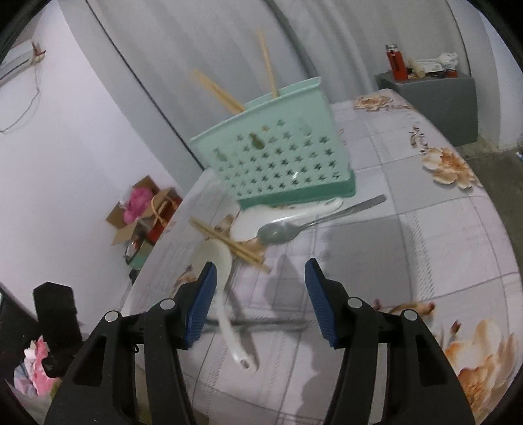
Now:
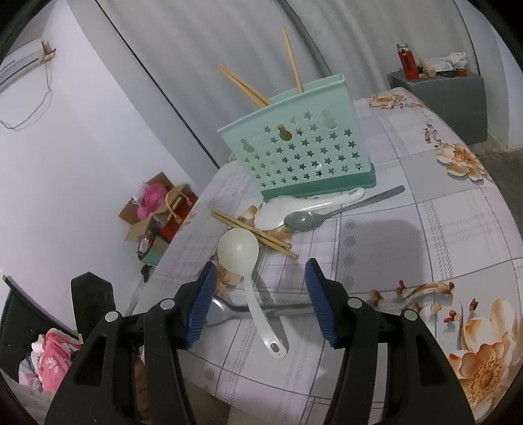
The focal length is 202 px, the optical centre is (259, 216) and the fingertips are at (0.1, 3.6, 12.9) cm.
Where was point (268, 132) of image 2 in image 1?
[241, 140]
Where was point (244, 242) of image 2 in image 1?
[217, 255]
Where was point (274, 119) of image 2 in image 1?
[248, 126]
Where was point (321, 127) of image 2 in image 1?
[296, 135]
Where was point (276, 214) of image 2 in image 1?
[251, 225]
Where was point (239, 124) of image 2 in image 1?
[212, 132]
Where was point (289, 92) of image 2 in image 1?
[264, 97]
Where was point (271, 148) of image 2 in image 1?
[245, 157]
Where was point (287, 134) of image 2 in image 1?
[260, 142]
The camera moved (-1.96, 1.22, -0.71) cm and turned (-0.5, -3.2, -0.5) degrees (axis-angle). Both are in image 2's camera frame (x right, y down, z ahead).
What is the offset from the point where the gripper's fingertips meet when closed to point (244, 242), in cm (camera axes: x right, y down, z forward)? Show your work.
In image 1: (217, 255)
Lens distortion: small
Corrected for the turn = (217, 255) rotated by (0.5, 3.2, 0.5) degrees = (228, 252)
Disparity in x = 228 - 244 = -16 px
Pixels from centre = 228 - 259 = -31 px
Depth = (focal length * move right - pixels from centre * move ahead) / disparity = (202 * (-1.96) - (-31) * (-0.71)) / (-16) = (-395.92 - 22.01) / (-16) = -417.93 / (-16) = 26.1 cm
Right of the camera = (x - centre x) * depth / focal length = (244 - 259) * 26.1 / 202 = -1.9 cm
Down from the camera = (y - centre y) * depth / focal length = (242 - 216) * 26.1 / 202 = 3.4 cm
Offset = (right, down, depth) - fingertips = (-1.9, 3.4, 26.1) - (0.1, 3.6, 12.9) = (-2.0, -0.2, 13.2) cm
Is that point where the fingertips would close? no
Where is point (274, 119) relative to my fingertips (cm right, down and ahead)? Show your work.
In image 1: (248, 126)
Lens distortion: too large to triangulate
Estimated depth ~ 21.7 cm
Right of the camera ~ 1.8 cm
Down from the camera ~ -11.4 cm
Offset = (right, down, depth) - fingertips = (1.8, -11.4, 21.7) - (0.1, 3.6, 12.9) = (1.7, -15.0, 8.8) cm
Is that point where the fingertips would close? no
